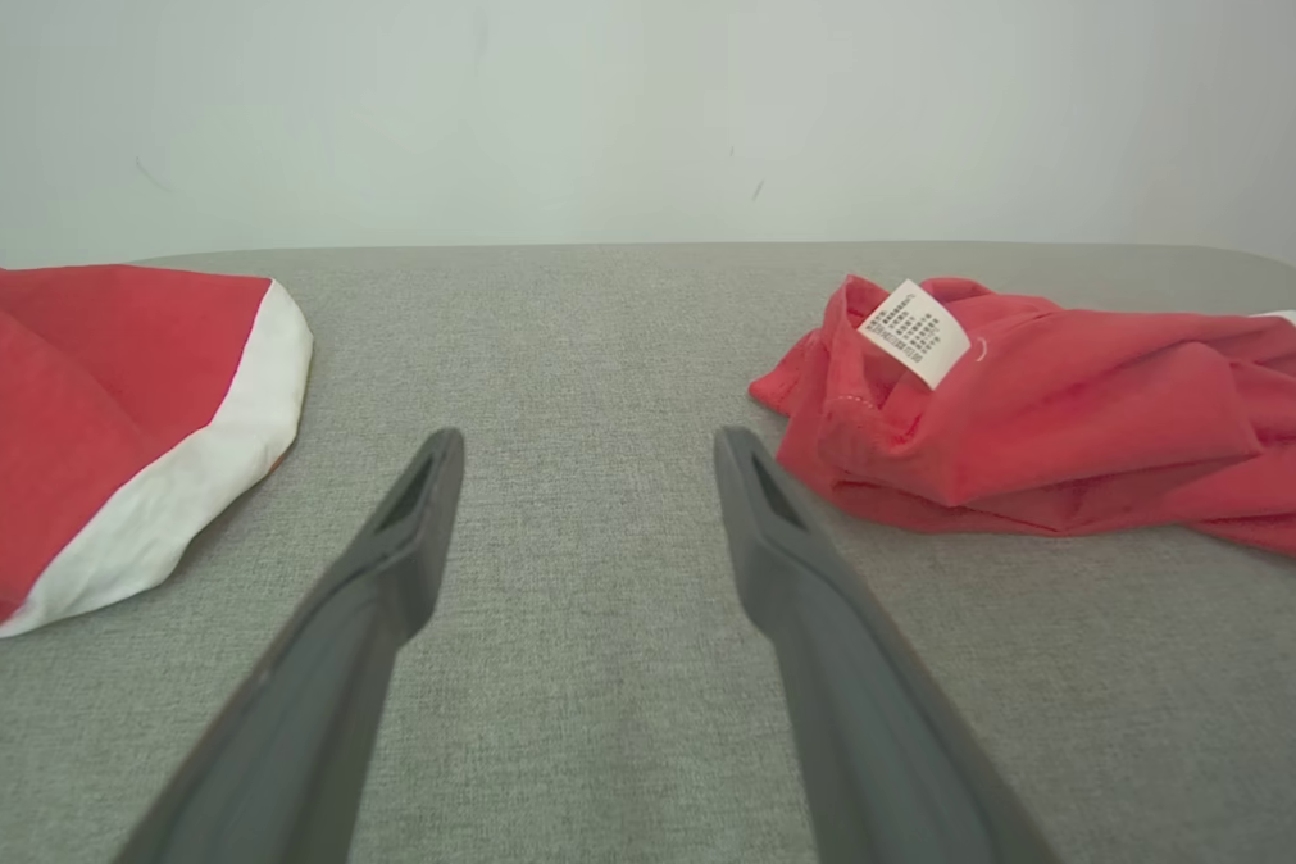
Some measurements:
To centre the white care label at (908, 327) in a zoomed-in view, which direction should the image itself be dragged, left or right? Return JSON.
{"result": "left"}
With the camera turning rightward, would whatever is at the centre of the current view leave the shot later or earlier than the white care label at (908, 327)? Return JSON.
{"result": "earlier"}
